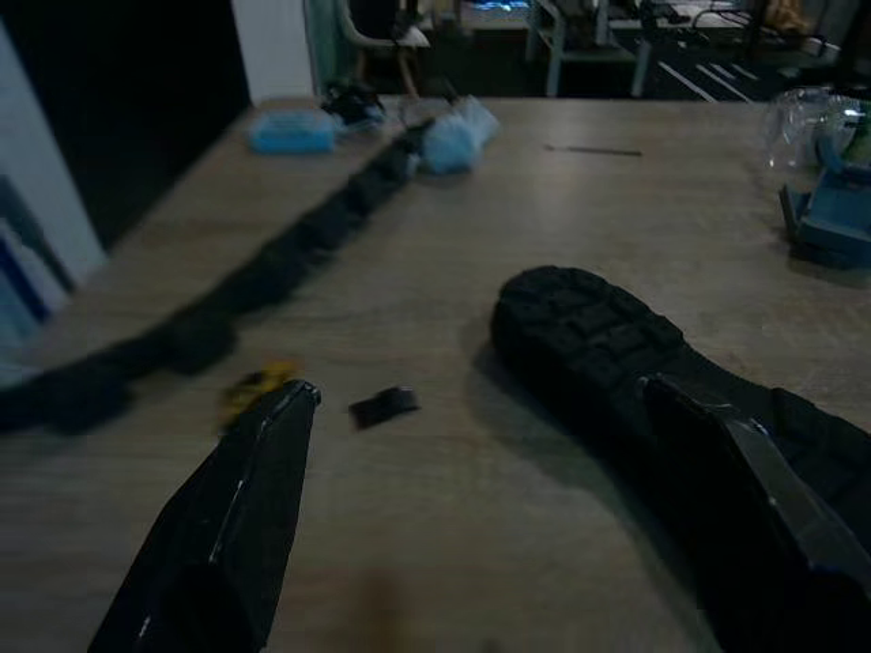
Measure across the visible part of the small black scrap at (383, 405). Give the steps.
Physical size ≈ 3.5 cm
Edge pixels: (351, 418), (413, 394)
Size in the image = √((413 - 351)² + (418 - 394)²) = 66 px
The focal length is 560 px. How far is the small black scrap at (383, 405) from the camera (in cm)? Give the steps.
Depth = focal length × physical size / size in the image = 560 × 3.5 / 66 = 29.7 cm
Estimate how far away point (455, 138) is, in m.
0.51
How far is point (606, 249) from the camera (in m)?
0.42
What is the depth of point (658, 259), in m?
0.41
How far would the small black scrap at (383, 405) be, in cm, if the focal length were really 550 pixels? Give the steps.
Depth = focal length × physical size / size in the image = 550 × 3.5 / 66 = 29.2 cm
